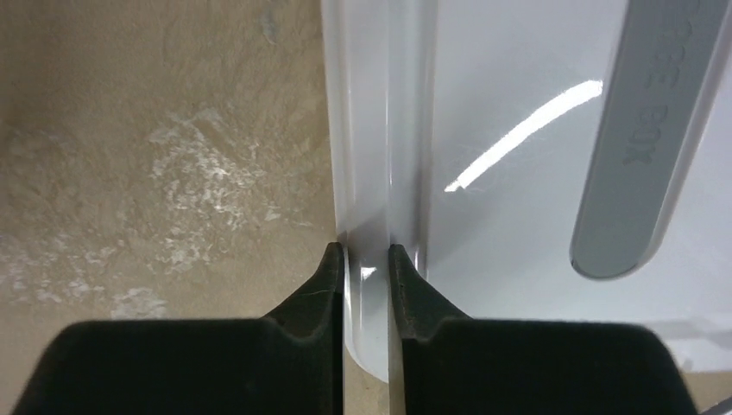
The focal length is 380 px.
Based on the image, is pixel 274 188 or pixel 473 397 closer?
pixel 473 397

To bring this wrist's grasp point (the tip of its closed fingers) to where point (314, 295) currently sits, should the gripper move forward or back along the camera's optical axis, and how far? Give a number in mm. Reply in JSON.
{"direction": "back", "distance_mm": 57}

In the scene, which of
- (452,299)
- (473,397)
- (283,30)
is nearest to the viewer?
(473,397)

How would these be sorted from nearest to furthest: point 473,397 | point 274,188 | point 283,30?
point 473,397, point 283,30, point 274,188

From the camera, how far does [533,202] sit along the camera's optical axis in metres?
0.156

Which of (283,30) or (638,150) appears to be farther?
(638,150)

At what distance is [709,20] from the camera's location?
130 millimetres

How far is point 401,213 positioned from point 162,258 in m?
0.102

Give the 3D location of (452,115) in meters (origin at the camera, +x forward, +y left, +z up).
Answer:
(0.139, -0.030, 0.036)

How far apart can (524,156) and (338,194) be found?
75 mm

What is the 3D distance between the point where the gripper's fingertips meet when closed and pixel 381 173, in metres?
0.032

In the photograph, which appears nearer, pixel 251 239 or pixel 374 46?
pixel 374 46

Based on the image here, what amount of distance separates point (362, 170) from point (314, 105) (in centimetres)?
2.9

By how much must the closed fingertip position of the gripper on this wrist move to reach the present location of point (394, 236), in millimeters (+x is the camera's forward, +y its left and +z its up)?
(8, -11, 6)

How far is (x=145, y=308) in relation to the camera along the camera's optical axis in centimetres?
16.5

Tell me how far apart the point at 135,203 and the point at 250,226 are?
0.145 ft

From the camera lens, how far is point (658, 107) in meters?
0.142

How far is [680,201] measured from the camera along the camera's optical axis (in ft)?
0.525

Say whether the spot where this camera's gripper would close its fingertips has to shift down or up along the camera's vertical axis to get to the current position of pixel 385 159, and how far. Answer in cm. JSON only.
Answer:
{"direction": "up", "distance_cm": 3.6}

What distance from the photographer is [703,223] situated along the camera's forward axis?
16.5cm

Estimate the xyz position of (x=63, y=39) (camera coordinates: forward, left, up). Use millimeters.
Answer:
(120, 101, 57)

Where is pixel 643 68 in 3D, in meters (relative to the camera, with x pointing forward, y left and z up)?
(0.135, -0.099, 0.053)

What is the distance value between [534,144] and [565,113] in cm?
1.6

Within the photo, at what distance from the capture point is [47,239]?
148 mm

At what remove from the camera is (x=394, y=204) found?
0.151m

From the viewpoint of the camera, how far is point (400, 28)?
0.125 m

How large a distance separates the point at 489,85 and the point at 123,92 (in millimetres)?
129
